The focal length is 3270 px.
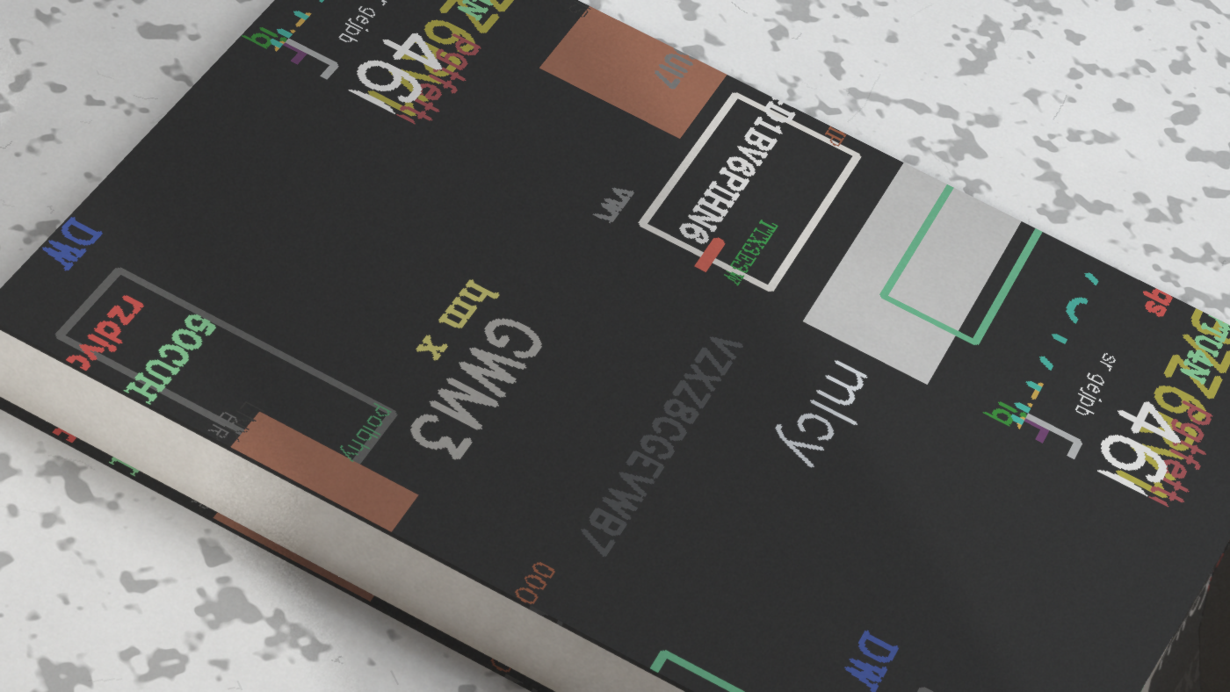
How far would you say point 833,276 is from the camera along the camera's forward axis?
0.57 m

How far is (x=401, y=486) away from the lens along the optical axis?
0.51 meters

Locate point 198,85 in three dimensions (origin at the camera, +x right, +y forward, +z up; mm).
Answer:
(-72, 566, 45)

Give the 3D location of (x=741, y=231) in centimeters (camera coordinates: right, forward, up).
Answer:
(2.2, 57.5, 2.0)

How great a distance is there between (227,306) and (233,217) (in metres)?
0.02

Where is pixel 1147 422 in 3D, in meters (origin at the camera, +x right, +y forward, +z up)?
(0.092, 0.566, -0.013)

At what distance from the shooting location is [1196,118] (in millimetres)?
659

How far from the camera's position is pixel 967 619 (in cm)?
52.4

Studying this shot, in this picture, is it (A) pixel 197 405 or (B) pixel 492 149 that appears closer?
(A) pixel 197 405

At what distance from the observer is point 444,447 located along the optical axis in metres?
0.52

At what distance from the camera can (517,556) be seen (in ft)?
1.67

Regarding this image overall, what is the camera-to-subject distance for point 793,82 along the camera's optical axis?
25.03 inches

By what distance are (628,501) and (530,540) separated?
0.02 metres

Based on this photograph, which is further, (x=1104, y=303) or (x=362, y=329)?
(x=1104, y=303)

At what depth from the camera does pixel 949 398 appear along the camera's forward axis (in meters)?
0.56

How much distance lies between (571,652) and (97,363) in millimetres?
88

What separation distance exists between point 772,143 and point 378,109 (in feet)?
0.24

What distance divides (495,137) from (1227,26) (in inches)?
7.34

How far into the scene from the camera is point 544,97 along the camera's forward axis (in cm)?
58.6

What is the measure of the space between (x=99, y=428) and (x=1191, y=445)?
0.19 m

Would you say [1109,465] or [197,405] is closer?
[197,405]
